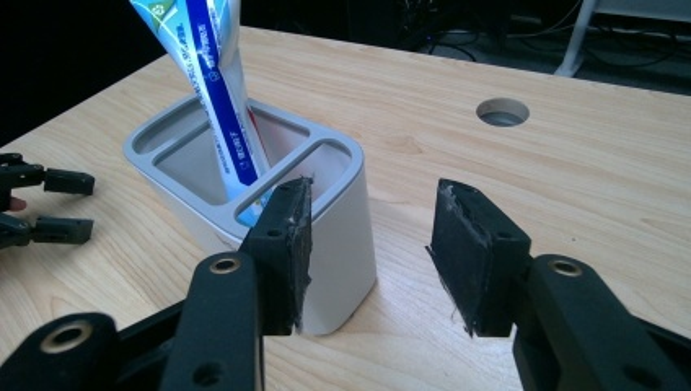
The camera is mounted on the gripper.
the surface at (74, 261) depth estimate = 0.31 metres
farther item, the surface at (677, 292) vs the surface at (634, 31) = the surface at (634, 31)
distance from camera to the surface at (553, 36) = 1.69 metres
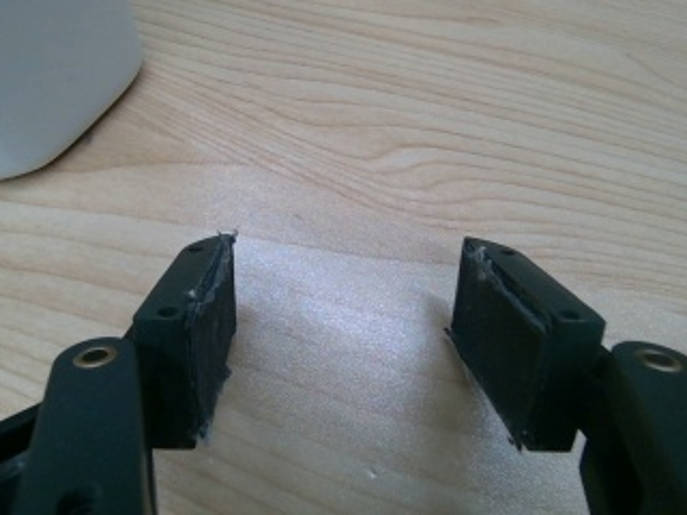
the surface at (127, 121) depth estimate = 0.14 metres
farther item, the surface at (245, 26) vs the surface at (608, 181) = the surface at (245, 26)
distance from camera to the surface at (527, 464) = 0.10 metres
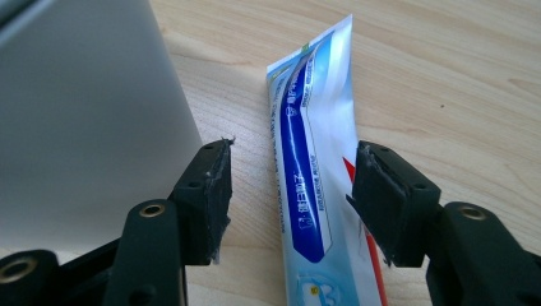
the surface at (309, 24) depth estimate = 0.19 metres
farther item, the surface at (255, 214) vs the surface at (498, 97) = the surface at (498, 97)
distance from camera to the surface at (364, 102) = 0.17 metres
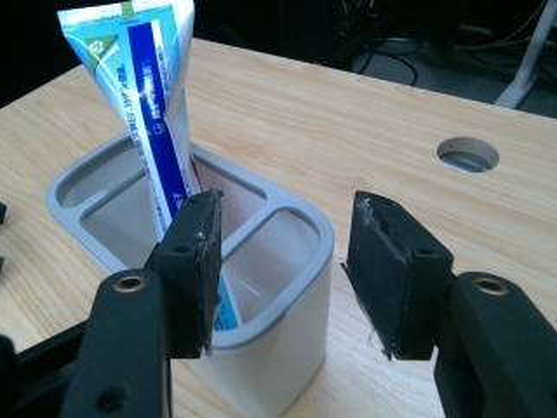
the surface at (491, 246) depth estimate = 0.28 metres
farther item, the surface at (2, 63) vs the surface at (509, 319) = the surface at (2, 63)
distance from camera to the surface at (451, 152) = 0.37 metres
